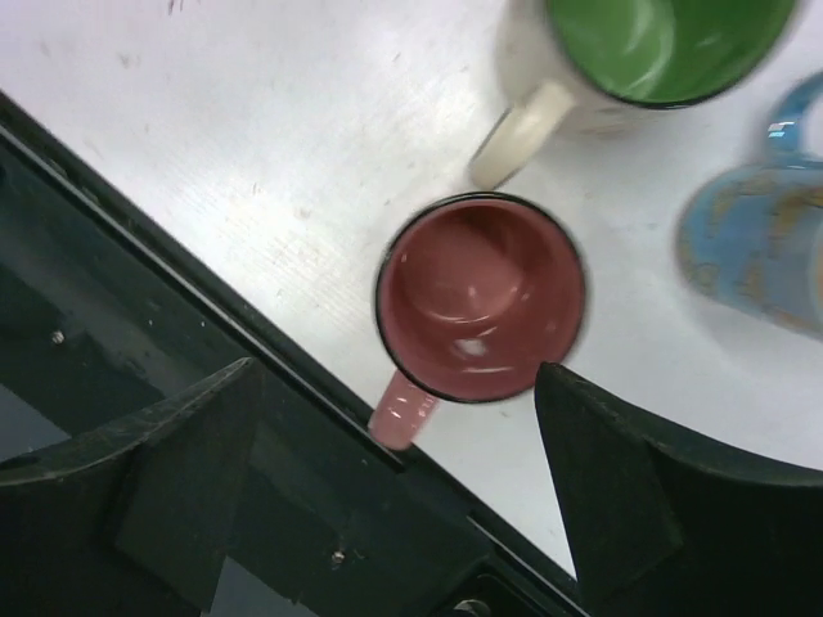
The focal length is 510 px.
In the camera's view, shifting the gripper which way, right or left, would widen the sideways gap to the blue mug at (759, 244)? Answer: left
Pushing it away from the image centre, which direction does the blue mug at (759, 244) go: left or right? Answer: right
